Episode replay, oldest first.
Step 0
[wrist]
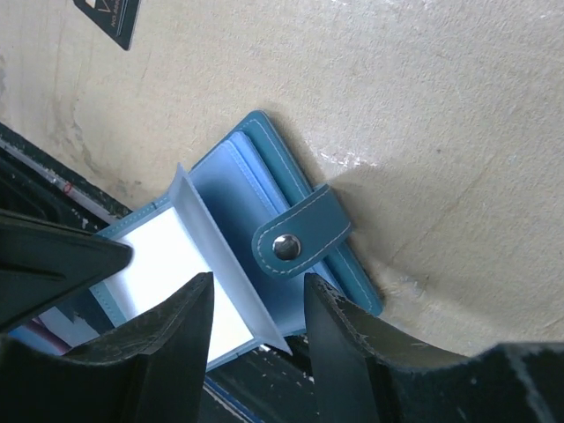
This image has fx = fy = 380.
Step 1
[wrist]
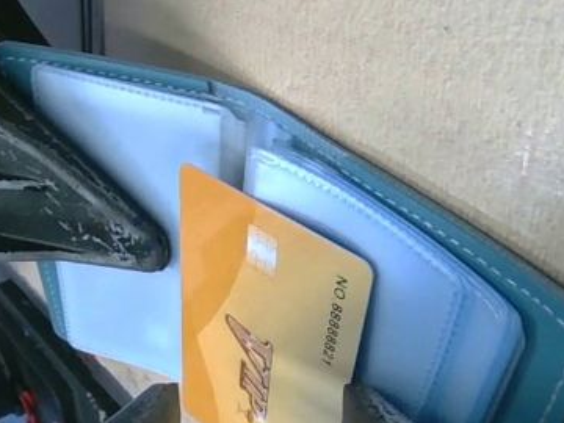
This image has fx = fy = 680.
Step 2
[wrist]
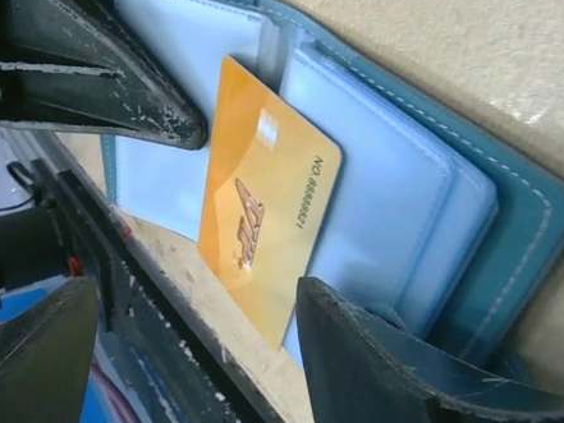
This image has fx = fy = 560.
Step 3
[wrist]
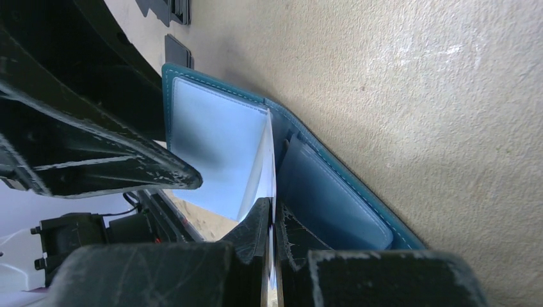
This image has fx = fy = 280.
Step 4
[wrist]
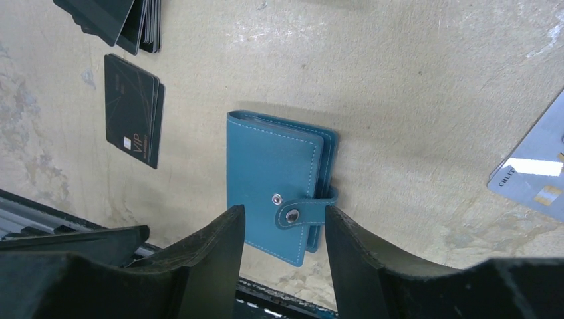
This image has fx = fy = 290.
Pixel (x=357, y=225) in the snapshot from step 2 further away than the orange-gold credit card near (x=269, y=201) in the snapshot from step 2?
no
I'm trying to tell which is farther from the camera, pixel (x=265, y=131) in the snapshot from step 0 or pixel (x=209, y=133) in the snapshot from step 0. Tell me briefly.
Pixel (x=209, y=133) in the snapshot from step 0 is farther.
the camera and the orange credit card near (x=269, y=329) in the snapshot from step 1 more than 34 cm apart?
no
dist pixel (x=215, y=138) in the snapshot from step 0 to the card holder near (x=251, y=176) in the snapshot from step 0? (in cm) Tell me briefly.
Around 4.0 cm, point to point.
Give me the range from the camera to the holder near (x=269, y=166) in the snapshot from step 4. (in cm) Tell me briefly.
It's 19.5 cm away.
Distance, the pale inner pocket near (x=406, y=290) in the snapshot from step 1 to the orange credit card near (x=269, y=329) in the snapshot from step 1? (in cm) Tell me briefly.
Best guess: 4.4 cm.
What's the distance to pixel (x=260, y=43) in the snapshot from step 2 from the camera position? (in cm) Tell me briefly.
Looks like 15.5 cm.
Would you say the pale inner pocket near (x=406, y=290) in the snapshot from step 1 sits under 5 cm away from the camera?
no
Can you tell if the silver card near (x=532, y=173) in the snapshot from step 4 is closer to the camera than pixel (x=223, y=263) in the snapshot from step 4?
no
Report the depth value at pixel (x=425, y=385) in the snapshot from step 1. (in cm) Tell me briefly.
Close to 12.6 cm.
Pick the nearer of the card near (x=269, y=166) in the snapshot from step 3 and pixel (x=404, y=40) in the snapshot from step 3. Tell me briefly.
Should be pixel (x=404, y=40) in the snapshot from step 3.
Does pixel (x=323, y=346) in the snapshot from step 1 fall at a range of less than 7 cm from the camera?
no
